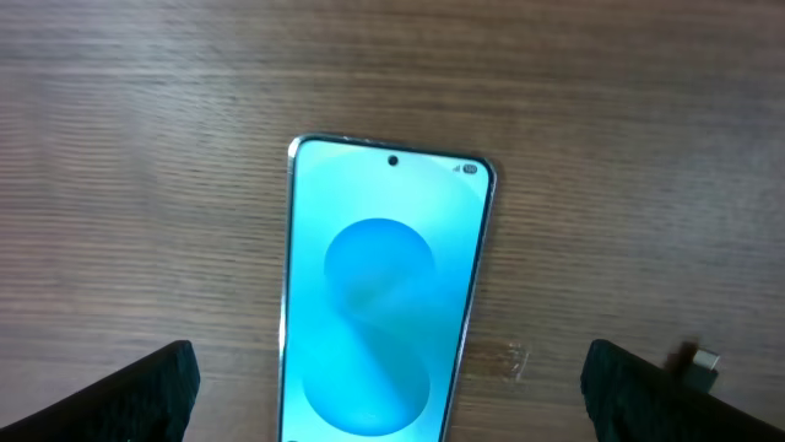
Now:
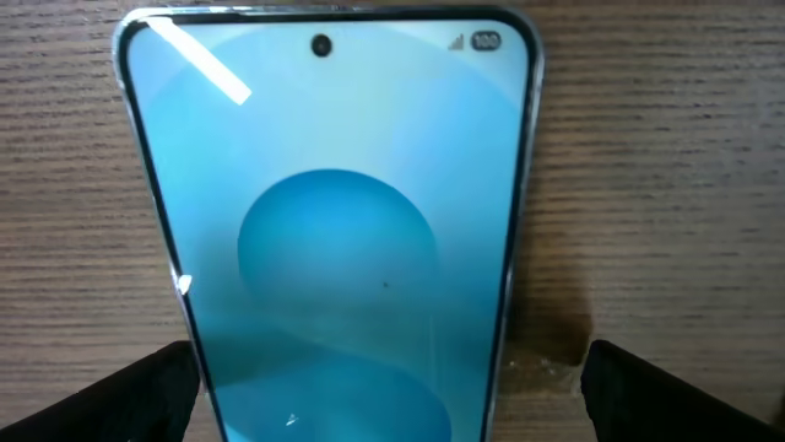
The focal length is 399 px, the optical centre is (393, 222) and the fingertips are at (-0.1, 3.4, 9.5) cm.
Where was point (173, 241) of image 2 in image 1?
[291, 249]
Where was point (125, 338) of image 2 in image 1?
[241, 310]
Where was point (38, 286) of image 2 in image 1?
[201, 270]
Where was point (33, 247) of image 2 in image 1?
[208, 246]
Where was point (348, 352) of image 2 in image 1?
[372, 326]
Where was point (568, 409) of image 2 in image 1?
[514, 391]
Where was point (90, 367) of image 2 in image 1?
[213, 328]
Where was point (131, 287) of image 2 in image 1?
[257, 277]
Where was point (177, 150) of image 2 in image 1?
[309, 200]
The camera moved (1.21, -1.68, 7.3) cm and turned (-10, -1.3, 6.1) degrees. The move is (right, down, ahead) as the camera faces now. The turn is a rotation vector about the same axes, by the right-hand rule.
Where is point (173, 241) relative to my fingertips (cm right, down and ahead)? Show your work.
Same point in image 1: (291, 249)
Lens distortion: small
Without the rotation = (291, 249) rotated by (10, 1.3, -6.1) degrees = (300, 190)
Disparity in x = 300 - 173 = 127 px
Pixels from centre = 300 - 393 = -93 px
Depth = (focal length * move right - pixels from centre * move ahead) / disparity = (399 * 1.21 - (-93) * 7.3) / 127 = (482.79 - (-678.9)) / 127 = 1161.69 / 127 = 9.1 cm
Right of the camera = (x - centre x) * depth / focal length = (173 - 393) * 9.1 / 399 = -5.0 cm
Down from the camera = (y - centre y) * depth / focal length = (241 - 222) * 9.1 / 399 = 0.4 cm
Offset = (right, down, depth) - fingertips = (-5.0, 0.4, 9.1) - (-0.1, 3.4, 9.5) = (-4.9, -3.0, -0.4) cm
If I closed now, would that point be between the fingertips? no
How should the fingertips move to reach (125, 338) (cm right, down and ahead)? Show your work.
Same point in image 1: (241, 310)
Lens distortion: small
Without the rotation = (241, 310) rotated by (10, 1.3, -6.1) degrees = (261, 253)
Disparity in x = 261 - 125 = 136 px
Pixels from centre = 261 - 393 = -132 px
Depth = (focal length * move right - pixels from centre * move ahead) / disparity = (399 * 1.21 - (-132) * 7.3) / 136 = (482.79 - (-963.6)) / 136 = 1446.39 / 136 = 10.6 cm
Right of the camera = (x - centre x) * depth / focal length = (125 - 393) * 10.6 / 399 = -7.1 cm
Down from the camera = (y - centre y) * depth / focal length = (338 - 222) * 10.6 / 399 = 3.1 cm
Offset = (right, down, depth) - fingertips = (-7.1, 3.1, 10.6) - (-0.1, 3.4, 9.5) = (-7.0, -0.3, 1.1) cm
If I closed now, would that point be between the fingertips? no
